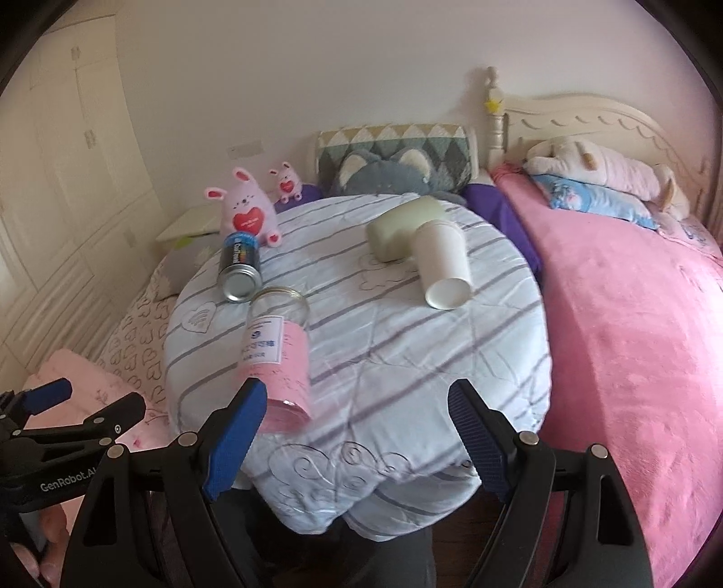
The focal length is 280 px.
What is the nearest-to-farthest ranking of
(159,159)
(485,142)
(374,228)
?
(374,228)
(485,142)
(159,159)

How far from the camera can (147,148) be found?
4.378 ft

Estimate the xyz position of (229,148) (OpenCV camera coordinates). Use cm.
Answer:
(-74.3, -95.1, 131.9)

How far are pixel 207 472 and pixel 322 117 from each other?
1468 millimetres

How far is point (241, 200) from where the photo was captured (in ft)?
1.44

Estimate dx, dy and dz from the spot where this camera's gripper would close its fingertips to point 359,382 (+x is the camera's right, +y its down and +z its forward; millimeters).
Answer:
(2, 31, 127)

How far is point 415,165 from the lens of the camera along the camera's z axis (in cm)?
96.1

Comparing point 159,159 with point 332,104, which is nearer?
point 332,104

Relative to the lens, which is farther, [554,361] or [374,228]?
[554,361]

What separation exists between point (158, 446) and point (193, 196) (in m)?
1.71

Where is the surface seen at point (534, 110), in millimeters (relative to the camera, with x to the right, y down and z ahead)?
(802, -899, 816)

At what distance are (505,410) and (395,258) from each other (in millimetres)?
245

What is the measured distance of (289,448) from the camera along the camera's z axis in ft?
0.72

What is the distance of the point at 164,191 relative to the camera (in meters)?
1.60

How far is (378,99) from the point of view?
1.02m

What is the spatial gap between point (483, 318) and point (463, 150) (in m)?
1.00

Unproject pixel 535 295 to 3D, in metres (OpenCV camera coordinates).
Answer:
(0.234, -0.020, 0.312)

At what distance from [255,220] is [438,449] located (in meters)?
0.45

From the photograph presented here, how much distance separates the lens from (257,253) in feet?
1.29

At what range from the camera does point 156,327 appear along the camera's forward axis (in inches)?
41.49

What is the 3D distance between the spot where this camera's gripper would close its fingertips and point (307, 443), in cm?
12.8

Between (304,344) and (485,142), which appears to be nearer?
(304,344)

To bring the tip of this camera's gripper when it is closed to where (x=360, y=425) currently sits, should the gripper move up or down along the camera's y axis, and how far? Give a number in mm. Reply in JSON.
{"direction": "down", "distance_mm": 62}

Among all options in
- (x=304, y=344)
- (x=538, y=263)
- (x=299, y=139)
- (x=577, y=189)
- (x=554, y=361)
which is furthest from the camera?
(x=299, y=139)

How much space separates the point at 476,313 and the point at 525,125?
1.21 m

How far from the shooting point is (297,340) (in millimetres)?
246

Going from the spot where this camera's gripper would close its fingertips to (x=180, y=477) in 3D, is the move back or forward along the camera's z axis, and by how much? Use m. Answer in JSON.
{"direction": "back", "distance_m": 0.073}
